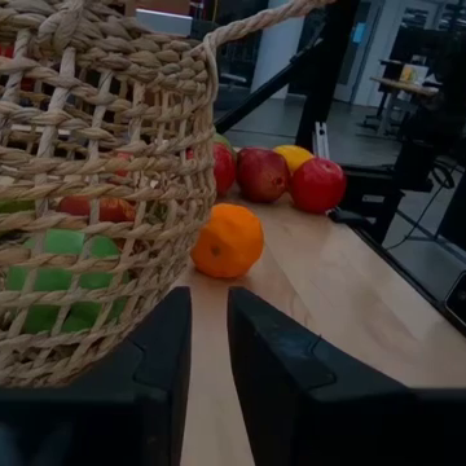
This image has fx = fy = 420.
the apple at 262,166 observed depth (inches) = 24.7
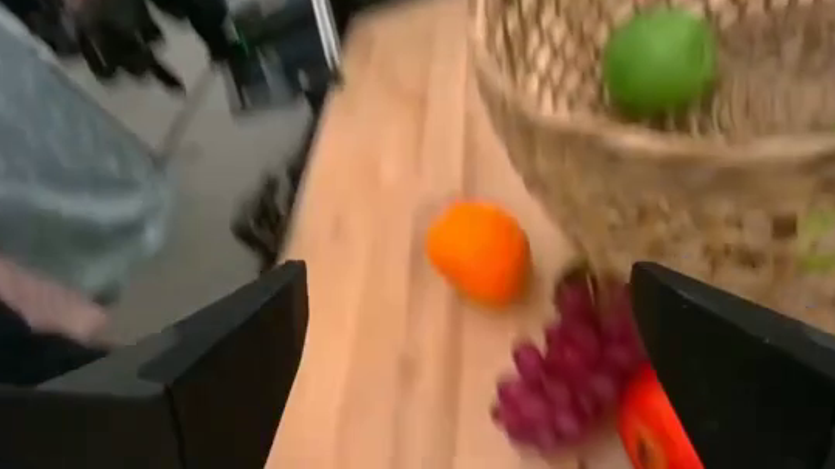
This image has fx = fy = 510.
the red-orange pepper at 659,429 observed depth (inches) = 9.3
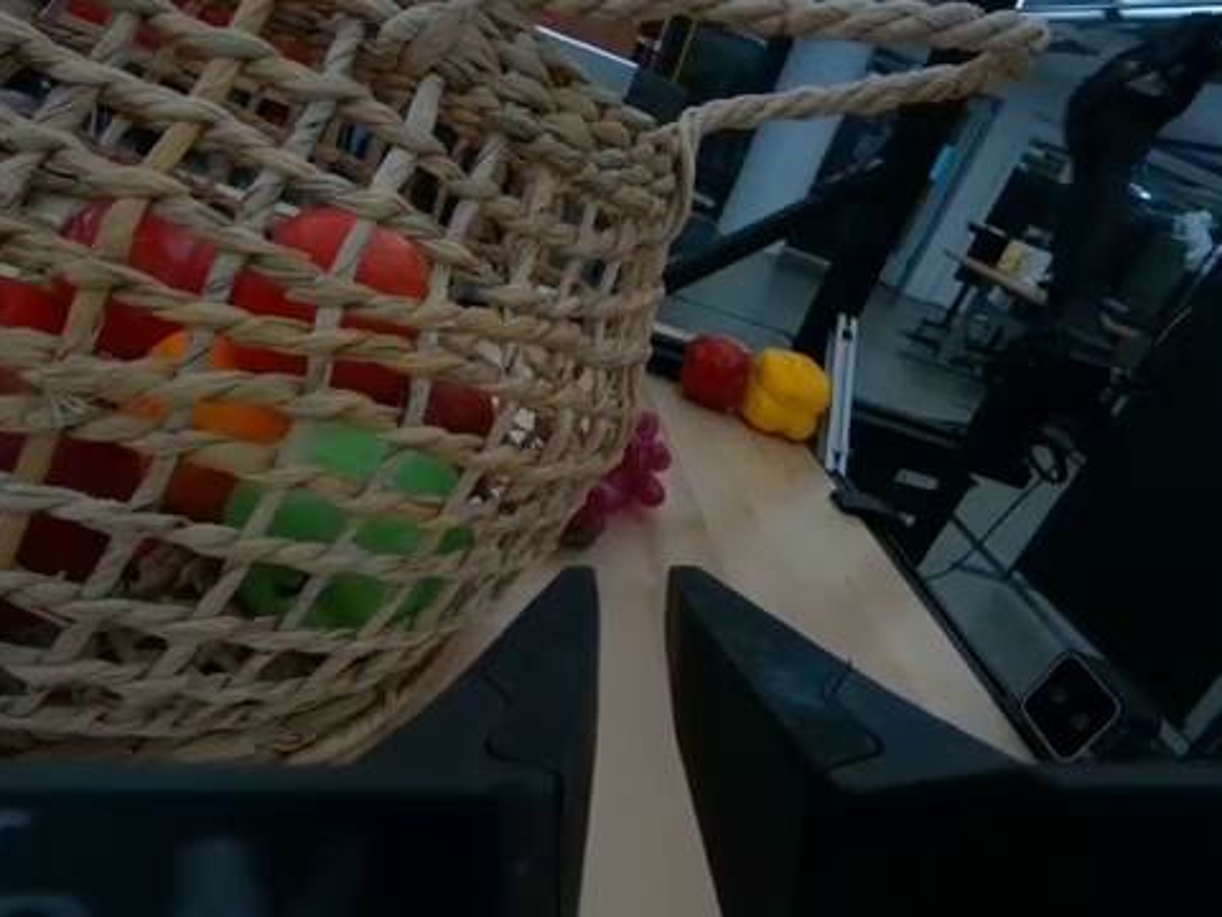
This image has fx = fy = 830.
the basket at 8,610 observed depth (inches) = 8.0
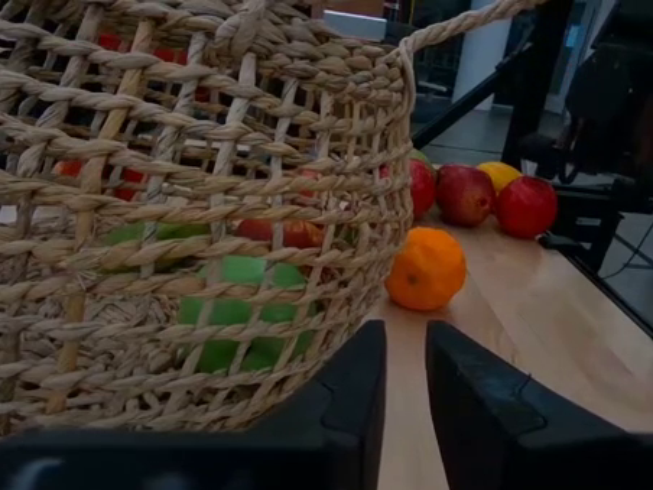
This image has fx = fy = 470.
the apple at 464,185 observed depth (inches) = 24.8
